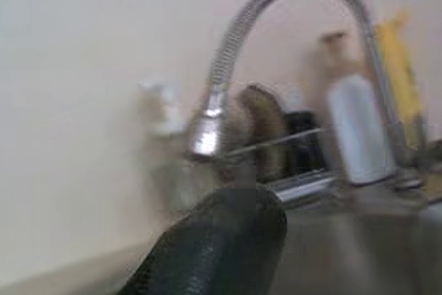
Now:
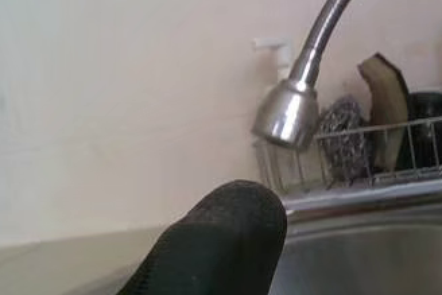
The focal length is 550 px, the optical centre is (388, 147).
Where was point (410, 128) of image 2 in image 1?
[288, 142]
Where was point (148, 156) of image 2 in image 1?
[33, 204]
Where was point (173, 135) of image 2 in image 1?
[58, 180]
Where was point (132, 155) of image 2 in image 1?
[15, 206]
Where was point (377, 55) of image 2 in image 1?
[251, 86]
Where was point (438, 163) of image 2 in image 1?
[313, 168]
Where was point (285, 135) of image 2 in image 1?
[209, 155]
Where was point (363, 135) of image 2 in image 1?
[249, 153]
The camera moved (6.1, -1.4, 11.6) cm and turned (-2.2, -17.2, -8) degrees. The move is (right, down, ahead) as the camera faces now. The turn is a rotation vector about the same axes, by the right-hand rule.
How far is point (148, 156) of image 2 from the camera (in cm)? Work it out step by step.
Match in image 1: (33, 204)
Lens distortion: small
Corrected for the turn = (33, 204) rotated by (2.2, 17.2, 8) degrees = (232, 144)
Parallax in x = 232 - 148 = 84 px
Pixels from centre = 232 - 388 = -156 px
Depth = (focal length * move right - pixels from centre * move ahead) / parallax = (550 * 6.1 - (-156) * 11.6) / 84 = (3355 - (-1809.6)) / 84 = 5164.6 / 84 = 61.5 cm
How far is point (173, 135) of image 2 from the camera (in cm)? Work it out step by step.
Match in image 1: (58, 180)
Lens distortion: small
Corrected for the turn = (58, 180) rotated by (2.2, 17.2, 8) degrees = (253, 126)
Parallax in x = 253 - 173 = 80 px
Pixels from centre = 253 - 388 = -135 px
Depth = (focal length * move right - pixels from centre * move ahead) / parallax = (550 * 6.1 - (-135) * 11.6) / 80 = (3355 - (-1566)) / 80 = 4921 / 80 = 61.5 cm
